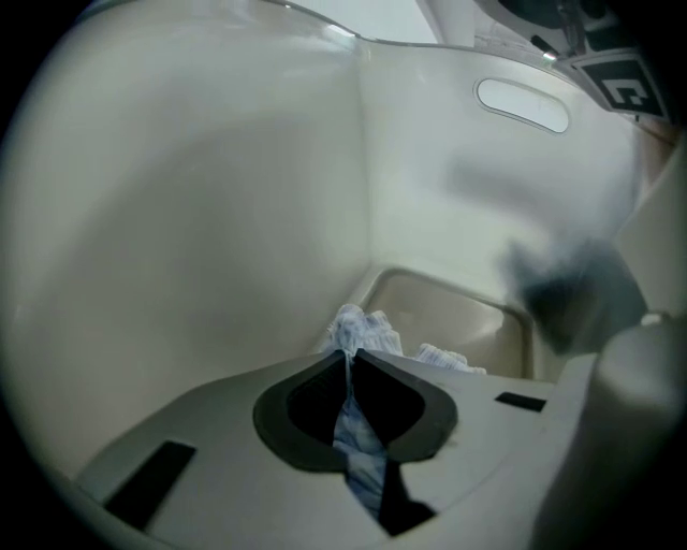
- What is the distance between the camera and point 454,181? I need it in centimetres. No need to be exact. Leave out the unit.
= 25
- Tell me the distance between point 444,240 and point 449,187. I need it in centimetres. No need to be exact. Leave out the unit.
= 11
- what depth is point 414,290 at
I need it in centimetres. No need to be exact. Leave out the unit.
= 33
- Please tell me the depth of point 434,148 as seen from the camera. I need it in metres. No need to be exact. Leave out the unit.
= 0.23
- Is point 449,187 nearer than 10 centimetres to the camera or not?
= no
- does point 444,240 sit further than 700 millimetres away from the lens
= no
